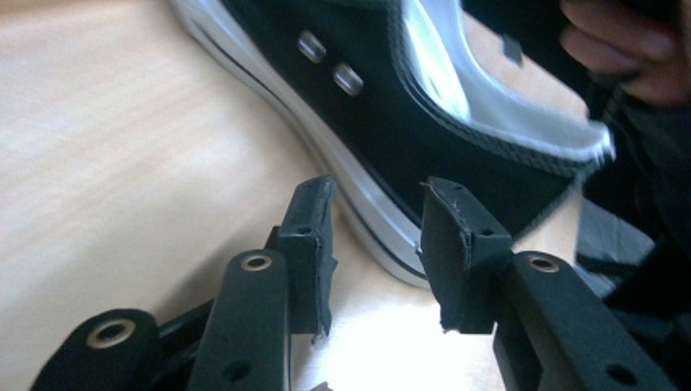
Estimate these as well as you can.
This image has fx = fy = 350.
Question: how much deeper in the frame is the white sole at x=359, y=196 than point x=67, y=240
Give it in cm.
Answer: ~3.9 cm.

Question: Which of point x=134, y=103 and point x=307, y=214 is at the front, depth-wise?
Answer: Point x=307, y=214.

Question: What's the depth of point x=370, y=294 in this frame (cm)?
Answer: ~13.7 cm.

